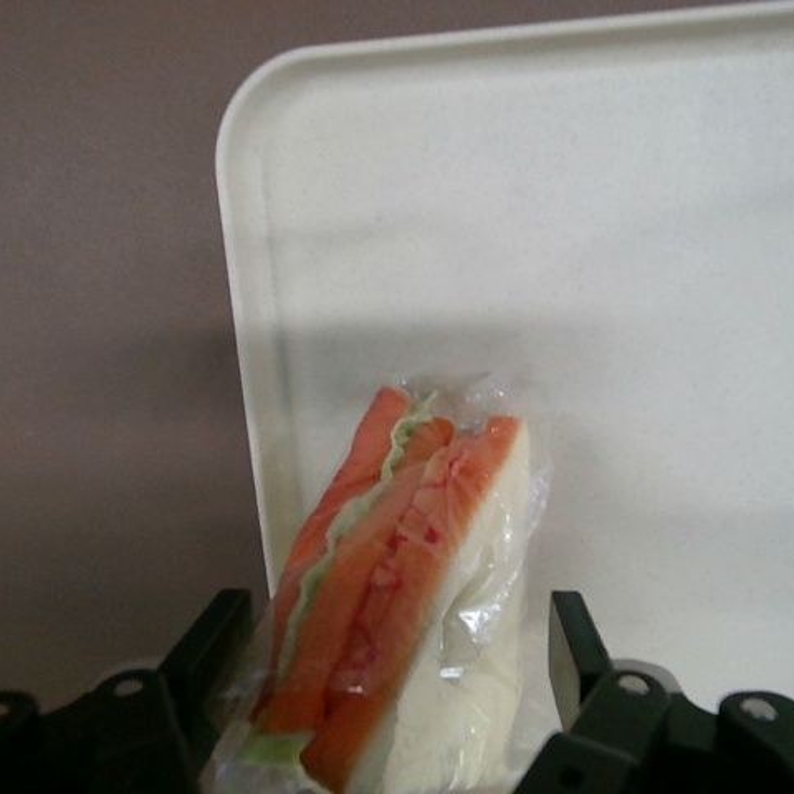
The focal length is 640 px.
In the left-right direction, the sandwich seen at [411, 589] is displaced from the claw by 0.2 centimetres to the right.
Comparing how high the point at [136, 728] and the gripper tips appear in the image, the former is lower.
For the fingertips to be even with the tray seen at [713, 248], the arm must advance 4.9 centimetres.
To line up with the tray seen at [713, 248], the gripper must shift right.
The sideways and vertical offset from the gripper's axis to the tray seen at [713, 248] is 9.3 centimetres to the right and 9.4 centimetres up.
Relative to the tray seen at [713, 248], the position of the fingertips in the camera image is lower.
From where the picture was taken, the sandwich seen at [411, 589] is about 15.5 centimetres away.
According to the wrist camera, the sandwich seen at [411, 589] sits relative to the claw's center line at 0.9 centimetres up.
